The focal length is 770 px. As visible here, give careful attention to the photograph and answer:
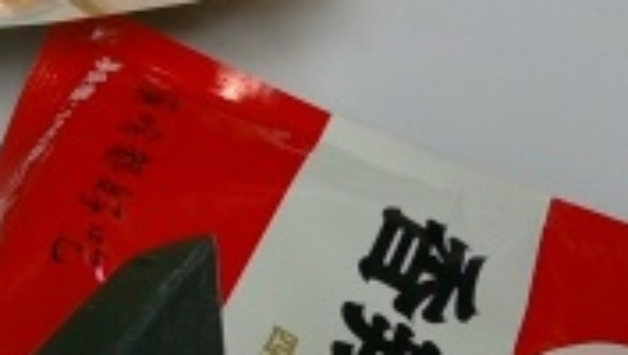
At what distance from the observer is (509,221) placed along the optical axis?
0.179 meters

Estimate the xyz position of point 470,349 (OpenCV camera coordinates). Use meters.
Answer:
(0.033, 0.036, 0.156)

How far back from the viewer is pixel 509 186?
188 millimetres

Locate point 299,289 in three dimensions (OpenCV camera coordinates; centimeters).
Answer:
(-0.2, 2.2, 15.3)

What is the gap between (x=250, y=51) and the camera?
209 mm

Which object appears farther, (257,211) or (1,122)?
(1,122)

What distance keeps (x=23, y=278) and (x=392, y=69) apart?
112 mm

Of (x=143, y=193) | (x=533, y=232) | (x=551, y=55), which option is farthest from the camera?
(x=551, y=55)

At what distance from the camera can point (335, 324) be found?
0.151m

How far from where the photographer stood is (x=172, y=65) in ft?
0.619

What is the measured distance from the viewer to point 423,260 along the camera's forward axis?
16.5 centimetres

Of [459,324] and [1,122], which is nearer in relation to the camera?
[459,324]

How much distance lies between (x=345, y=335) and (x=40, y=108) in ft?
0.267

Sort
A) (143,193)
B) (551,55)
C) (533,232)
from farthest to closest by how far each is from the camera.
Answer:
(551,55) > (533,232) > (143,193)

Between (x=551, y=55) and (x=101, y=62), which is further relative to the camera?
(x=551, y=55)

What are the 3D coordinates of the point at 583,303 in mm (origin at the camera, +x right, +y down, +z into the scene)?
(61, 29, 167)

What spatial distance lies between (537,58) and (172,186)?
117 millimetres

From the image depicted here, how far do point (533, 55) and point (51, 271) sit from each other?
0.146 metres

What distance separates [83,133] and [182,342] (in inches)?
3.40

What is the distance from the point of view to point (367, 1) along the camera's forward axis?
226mm

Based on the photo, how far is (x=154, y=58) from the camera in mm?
189

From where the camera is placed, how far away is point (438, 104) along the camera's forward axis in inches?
8.04

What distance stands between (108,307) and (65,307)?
5.8 centimetres
